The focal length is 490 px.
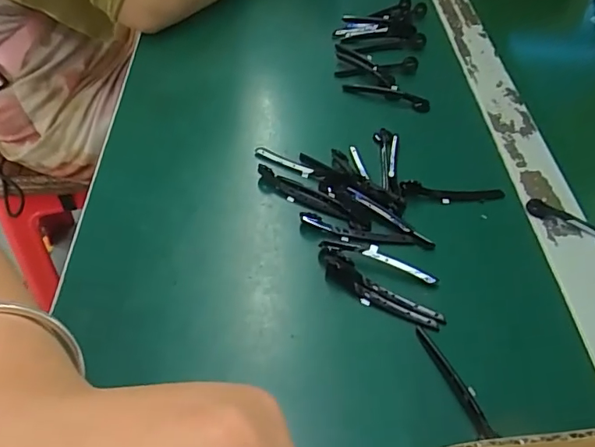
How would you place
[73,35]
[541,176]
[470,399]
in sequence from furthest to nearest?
1. [73,35]
2. [541,176]
3. [470,399]

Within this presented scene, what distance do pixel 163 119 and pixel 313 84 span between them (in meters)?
0.132

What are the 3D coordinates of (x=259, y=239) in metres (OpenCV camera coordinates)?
(-0.025, 0.010, 0.315)

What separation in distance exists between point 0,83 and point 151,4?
31.3cm

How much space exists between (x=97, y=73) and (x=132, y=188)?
41.0cm

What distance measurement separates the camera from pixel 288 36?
0.492 meters

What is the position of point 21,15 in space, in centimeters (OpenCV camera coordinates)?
(-33.2, -24.9, 59.0)

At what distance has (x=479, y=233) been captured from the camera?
33.5cm

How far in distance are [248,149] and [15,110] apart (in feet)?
1.417

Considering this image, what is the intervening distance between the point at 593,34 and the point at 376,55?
0.405 m

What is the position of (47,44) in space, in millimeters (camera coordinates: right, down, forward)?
(-318, -229, 626)

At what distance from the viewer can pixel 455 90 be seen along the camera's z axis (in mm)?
426

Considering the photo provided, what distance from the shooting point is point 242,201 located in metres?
0.338

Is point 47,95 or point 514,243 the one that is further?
point 47,95

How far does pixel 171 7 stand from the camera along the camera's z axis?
450 millimetres

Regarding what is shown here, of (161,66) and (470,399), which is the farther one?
(161,66)

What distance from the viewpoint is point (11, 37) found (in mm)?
605

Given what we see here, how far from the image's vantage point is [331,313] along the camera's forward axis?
0.946 feet

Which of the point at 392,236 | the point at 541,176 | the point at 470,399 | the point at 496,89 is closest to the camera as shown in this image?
the point at 470,399

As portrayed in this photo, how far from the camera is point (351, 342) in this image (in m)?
0.278

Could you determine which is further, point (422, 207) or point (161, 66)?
point (161, 66)

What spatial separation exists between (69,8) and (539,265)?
53.4 centimetres

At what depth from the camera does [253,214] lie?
12.91 inches
